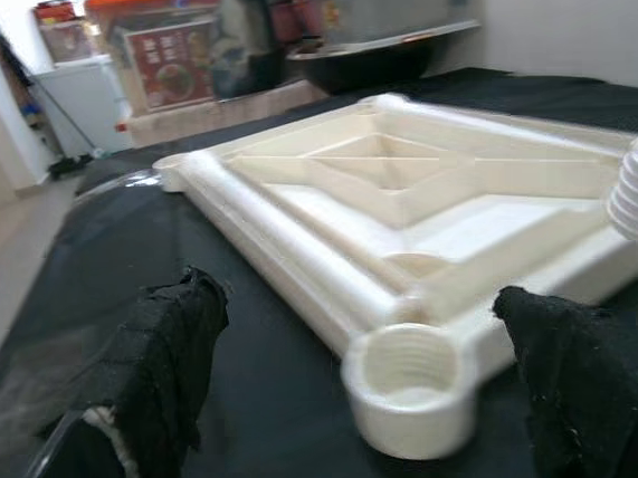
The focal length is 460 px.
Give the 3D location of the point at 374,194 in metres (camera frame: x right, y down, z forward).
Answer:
(0.049, -0.038, 0.399)

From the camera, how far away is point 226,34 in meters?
1.094

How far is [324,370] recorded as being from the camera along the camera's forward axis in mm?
246

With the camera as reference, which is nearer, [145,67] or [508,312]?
[508,312]

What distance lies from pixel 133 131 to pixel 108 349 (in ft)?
3.806

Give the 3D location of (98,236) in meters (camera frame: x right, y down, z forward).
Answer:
(-0.229, -0.003, 0.484)

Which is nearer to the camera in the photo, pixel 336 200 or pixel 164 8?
pixel 336 200

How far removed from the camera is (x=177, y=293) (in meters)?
0.090

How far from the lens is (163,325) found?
0.078m

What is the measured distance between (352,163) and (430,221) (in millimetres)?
122

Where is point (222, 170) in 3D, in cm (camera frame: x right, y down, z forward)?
(-10.5, -7.5, 50.4)

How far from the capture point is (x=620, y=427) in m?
0.064

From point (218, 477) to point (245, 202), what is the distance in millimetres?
258

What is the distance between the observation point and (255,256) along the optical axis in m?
0.360

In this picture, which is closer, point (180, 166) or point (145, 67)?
point (180, 166)

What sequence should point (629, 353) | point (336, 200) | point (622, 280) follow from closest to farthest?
point (629, 353), point (622, 280), point (336, 200)

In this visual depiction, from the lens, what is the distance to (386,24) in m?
0.842

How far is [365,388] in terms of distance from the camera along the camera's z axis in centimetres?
18.5

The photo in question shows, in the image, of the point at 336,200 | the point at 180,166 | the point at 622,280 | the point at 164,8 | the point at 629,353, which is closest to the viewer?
the point at 629,353

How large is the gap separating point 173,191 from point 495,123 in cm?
39.0

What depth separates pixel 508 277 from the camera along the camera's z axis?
9.01 inches

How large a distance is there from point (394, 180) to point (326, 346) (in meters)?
0.223
